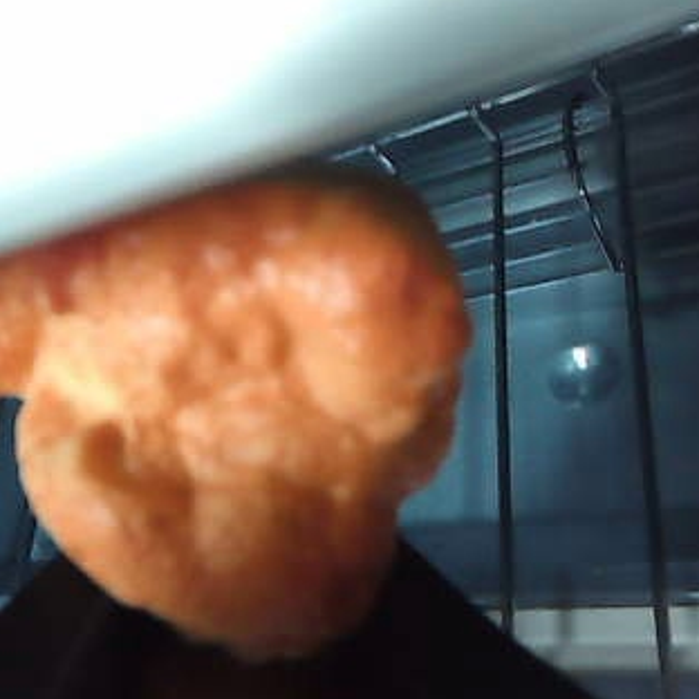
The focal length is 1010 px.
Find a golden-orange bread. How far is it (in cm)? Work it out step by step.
Pixel: (229, 359)
Opposite edges: (30, 494), (463, 355)
Size in pixels = sqrt((463 - 30)^2 + (494 - 355)^2) = 455 px
Real size ≈ 3.7 cm
Distance = focal length * real size / size in pixels = 1010 * 3.7 / 455 = 8.2 cm
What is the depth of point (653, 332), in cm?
22.2
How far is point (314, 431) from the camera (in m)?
0.080
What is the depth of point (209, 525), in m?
0.079
